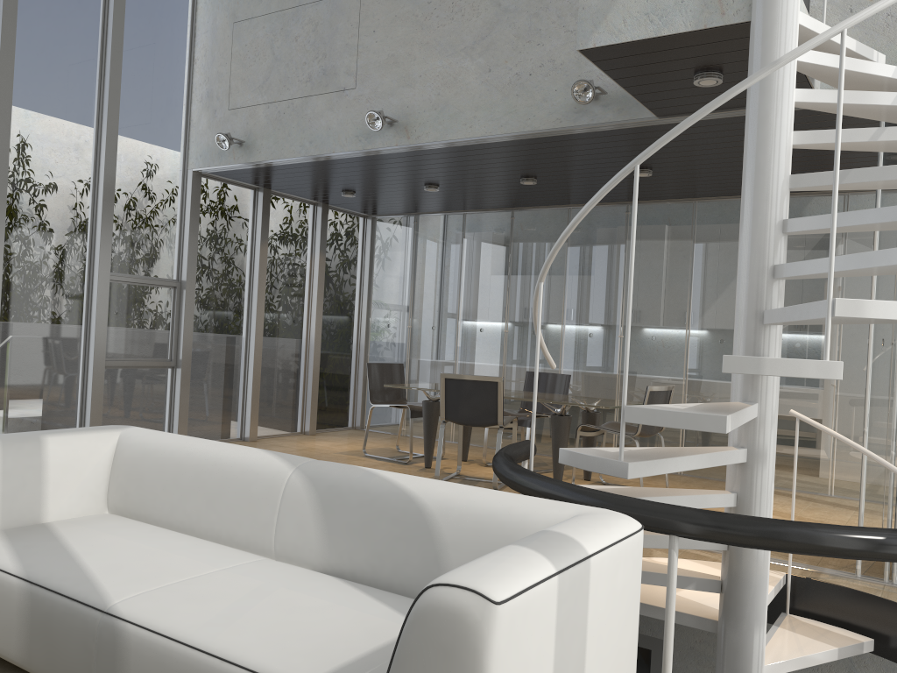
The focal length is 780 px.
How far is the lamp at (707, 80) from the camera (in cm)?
419.0
